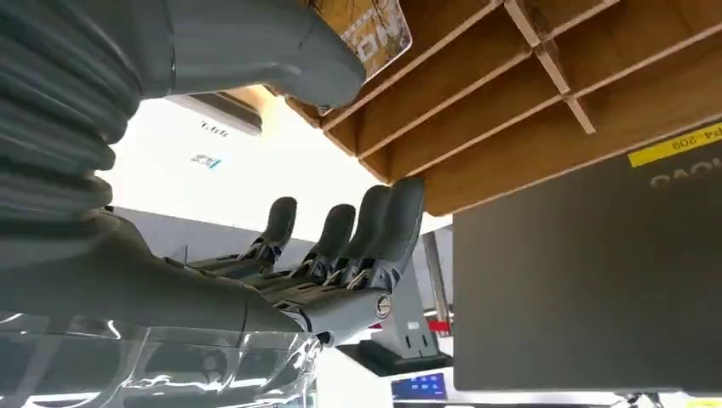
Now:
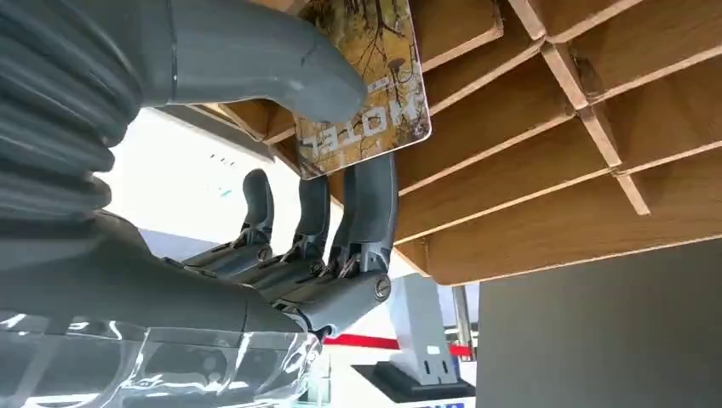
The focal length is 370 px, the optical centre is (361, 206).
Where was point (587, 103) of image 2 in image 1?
[539, 41]
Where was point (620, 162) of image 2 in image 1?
[568, 89]
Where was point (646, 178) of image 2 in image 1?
[589, 109]
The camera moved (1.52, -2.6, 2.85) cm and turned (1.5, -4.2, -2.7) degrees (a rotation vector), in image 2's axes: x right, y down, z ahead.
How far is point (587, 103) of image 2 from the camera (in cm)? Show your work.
Same point in image 1: (539, 41)
Lens distortion: small
Corrected for the turn = (539, 41) rotated by (-1.5, 4.2, 2.7) degrees = (579, 56)
Parallax in y = 56 - 103 = -47 px
Pixels from centre = 56 - 206 = -150 px
Depth = (focal length · move down - pixels from centre · move ahead) / parallax = (370 · (-2.6) - (-150) · 2.85) / (-47) = (-962 - (-427.5)) / (-47) = -534.5 / (-47) = 11.4 cm
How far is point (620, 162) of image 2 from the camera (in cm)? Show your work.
Same point in image 1: (568, 89)
Lens distortion: small
Corrected for the turn = (568, 89) rotated by (-1.5, 4.2, 2.7) degrees = (609, 105)
Parallax in y = 105 - 162 = -57 px
Pixels from centre = 105 - 206 = -101 px
Depth = (focal length · move down - pixels from centre · move ahead) / parallax = (370 · (-2.6) - (-101) · 2.85) / (-57) = (-962 - (-287.85)) / (-57) = -674.15 / (-57) = 11.8 cm
